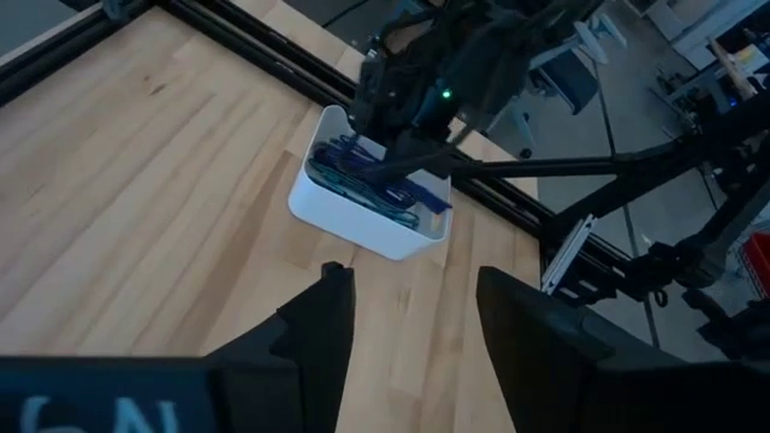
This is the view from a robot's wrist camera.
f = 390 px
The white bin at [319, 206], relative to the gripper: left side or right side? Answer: left
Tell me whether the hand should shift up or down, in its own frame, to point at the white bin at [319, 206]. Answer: down
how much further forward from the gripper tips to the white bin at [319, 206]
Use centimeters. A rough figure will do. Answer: 33
